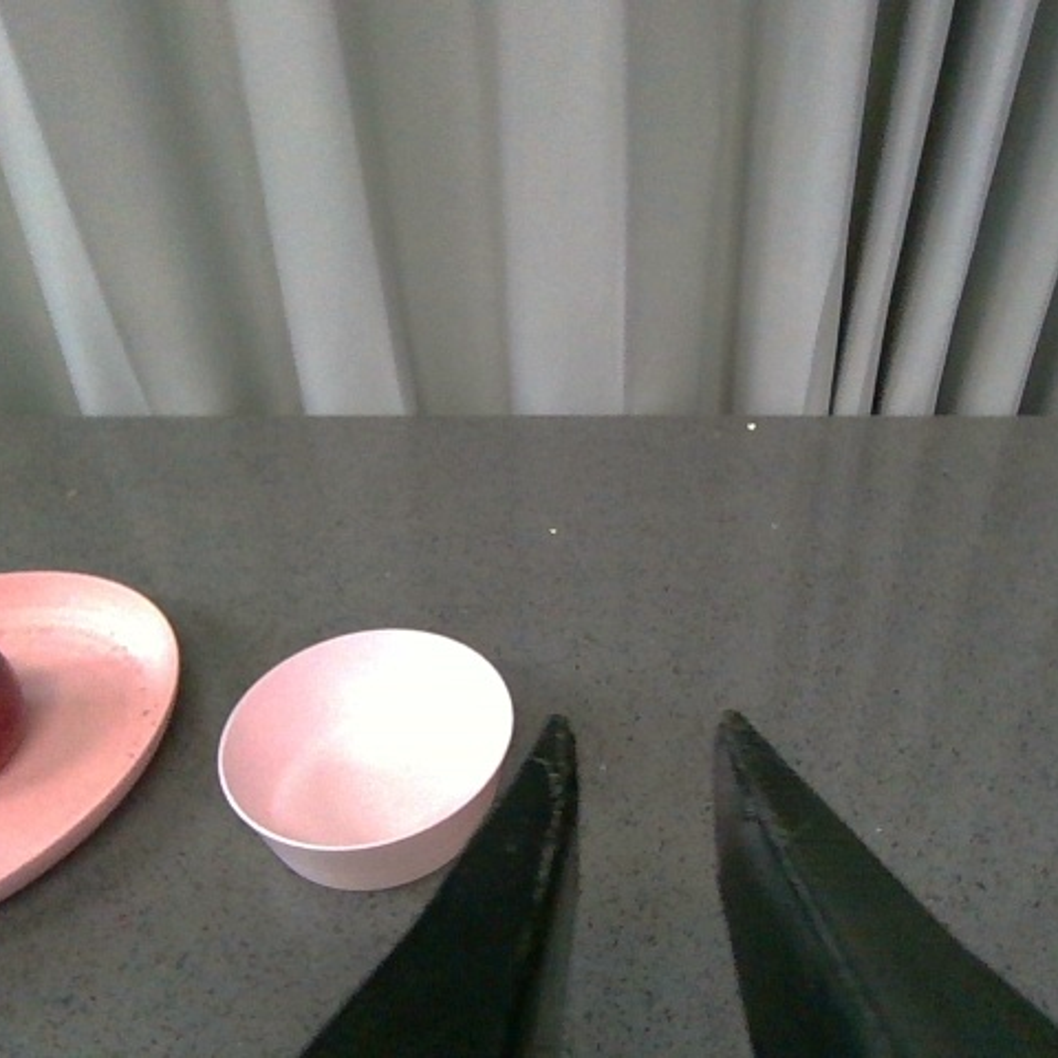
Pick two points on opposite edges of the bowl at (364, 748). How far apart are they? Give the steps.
Actual span: about 12.2 cm
Edge pixels: (273, 851), (474, 650)
Apparent span = sqrt((474 - 273)^2 + (851 - 650)^2) = 284 px
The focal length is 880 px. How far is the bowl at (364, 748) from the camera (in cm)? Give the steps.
Distance from the camera = focal length * actual span / apparent span = 880 * 12.2 / 284 = 37.8 cm
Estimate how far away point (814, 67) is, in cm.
55.4
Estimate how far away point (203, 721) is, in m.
0.427
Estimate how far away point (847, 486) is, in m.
0.619
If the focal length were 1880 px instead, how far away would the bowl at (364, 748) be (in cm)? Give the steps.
Distance from the camera = focal length * actual span / apparent span = 1880 * 12.2 / 284 = 80.8 cm
